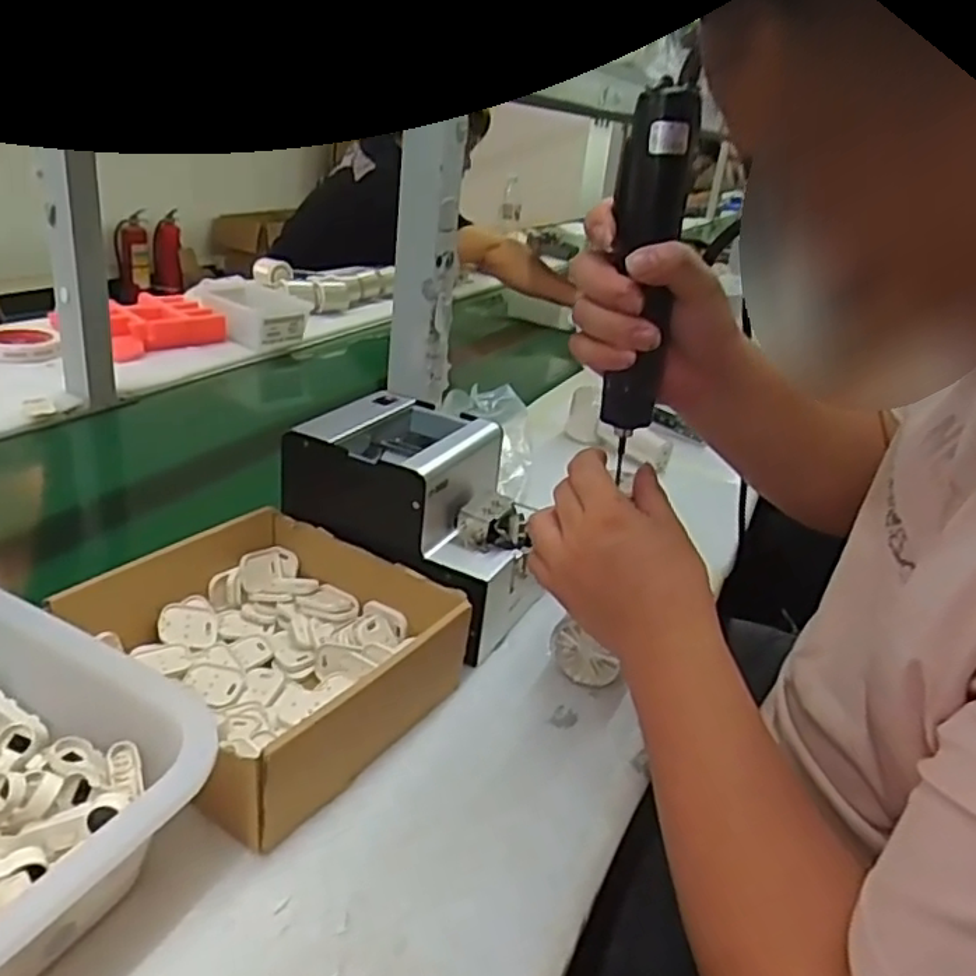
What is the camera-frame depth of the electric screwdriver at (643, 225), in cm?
47.0
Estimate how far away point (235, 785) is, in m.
0.483
